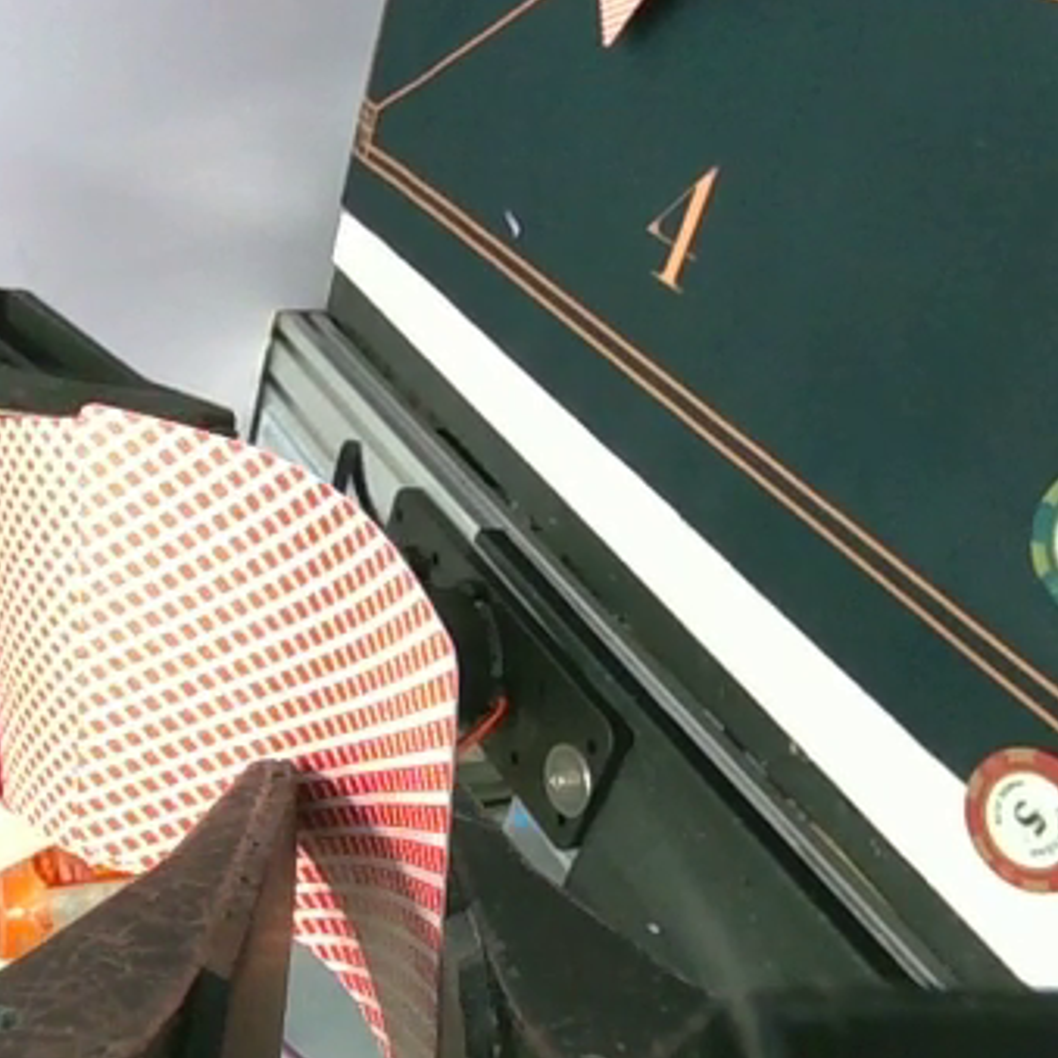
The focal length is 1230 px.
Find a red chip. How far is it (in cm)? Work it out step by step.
Pixel: (1031, 806)
Endpoints: (1034, 750), (1034, 891)
Size in the image = 891 - 750 = 141 px
Physical size: about 3.8 cm
Depth = focal length * physical size / size in the image = 1230 * 3.8 / 141 = 33.1 cm
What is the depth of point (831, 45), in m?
0.378
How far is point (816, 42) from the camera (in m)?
0.383
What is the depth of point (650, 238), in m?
0.458
